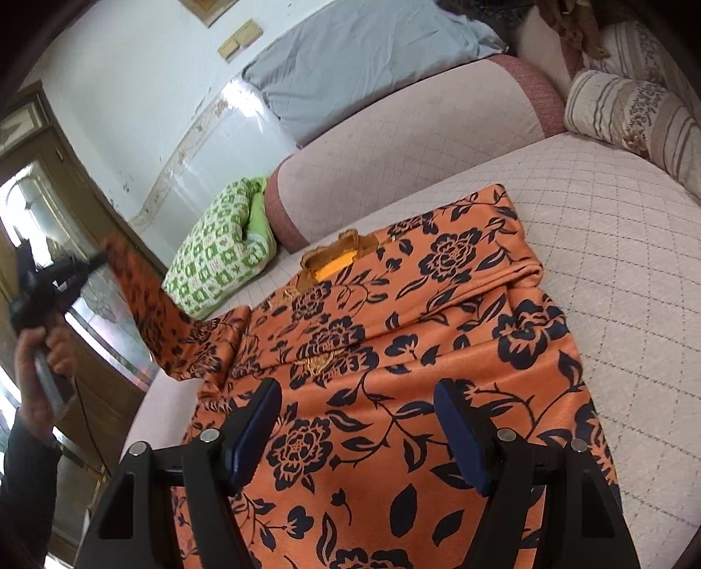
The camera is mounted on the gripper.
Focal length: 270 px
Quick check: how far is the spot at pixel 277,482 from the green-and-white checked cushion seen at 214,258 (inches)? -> 22.7 inches
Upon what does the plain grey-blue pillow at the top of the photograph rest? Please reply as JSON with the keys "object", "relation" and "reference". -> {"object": "grey-blue pillow", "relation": "on", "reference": "pale pink bolster"}
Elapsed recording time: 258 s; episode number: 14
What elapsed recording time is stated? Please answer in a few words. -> 258 seconds
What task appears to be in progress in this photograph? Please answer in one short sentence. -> An orange garment with a dark floral pattern appears to be being folded.
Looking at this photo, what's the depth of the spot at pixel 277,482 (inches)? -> 7.5 inches
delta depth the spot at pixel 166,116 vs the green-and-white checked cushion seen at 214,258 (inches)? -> 3.6 inches
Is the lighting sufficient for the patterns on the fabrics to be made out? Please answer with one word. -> Yes
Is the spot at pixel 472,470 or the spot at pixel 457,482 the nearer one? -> the spot at pixel 472,470
